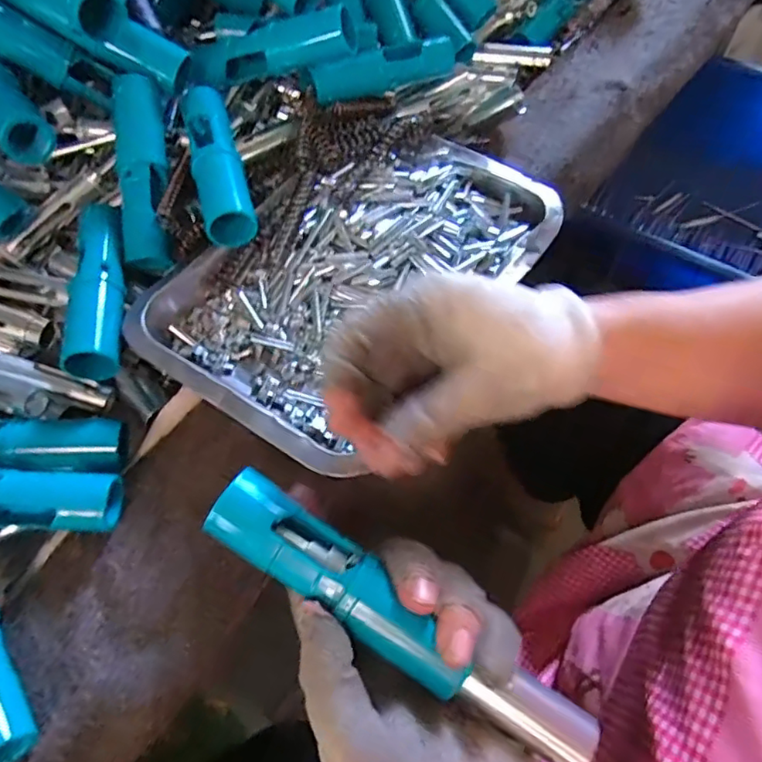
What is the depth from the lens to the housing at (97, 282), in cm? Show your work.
Edge pixels: (101, 204), (88, 379)
Actual size across the line of sight ≈ 10.6 cm
Size in pixels = sqrt((101 - 88)^2 + (379 - 204)^2) = 175 px
Focal length ≈ 570 px
Depth = focal length * actual size / size in pixels = 570 * 10.6 / 175 = 34.5 cm
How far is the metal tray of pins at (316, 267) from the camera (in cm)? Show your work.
Edge pixels: (452, 142), (223, 414)
Actual size across the line of sight ≈ 22.8 cm
Size in pixels = sqrt((452 - 223)^2 + (414 - 142)^2) = 356 px
Depth = focal length * actual size / size in pixels = 570 * 22.8 / 356 = 36.5 cm
